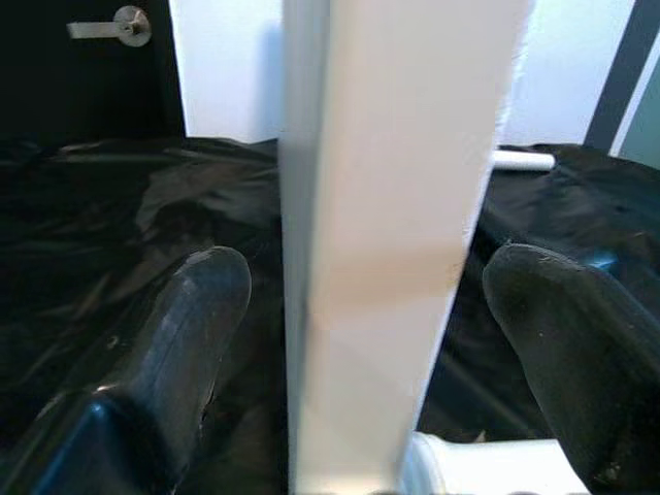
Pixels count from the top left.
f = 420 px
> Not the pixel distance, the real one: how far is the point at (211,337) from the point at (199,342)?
~0.6 centimetres
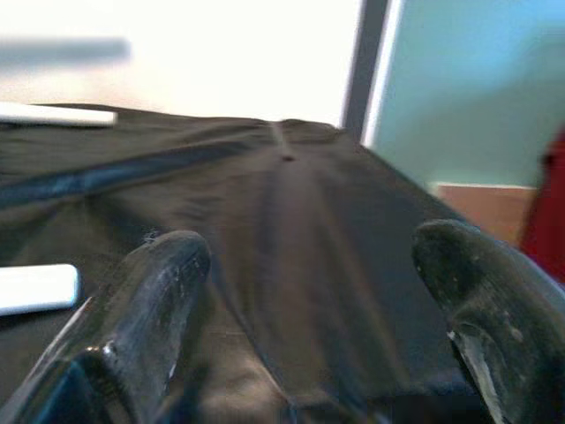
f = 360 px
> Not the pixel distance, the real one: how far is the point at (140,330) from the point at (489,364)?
~6.6 centimetres
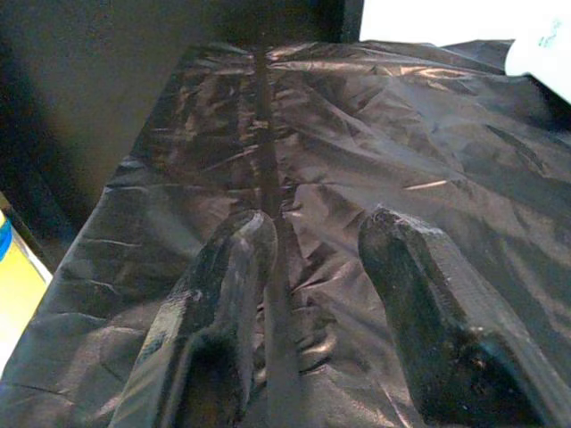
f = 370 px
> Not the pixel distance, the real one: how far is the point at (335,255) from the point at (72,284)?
~15.8 centimetres
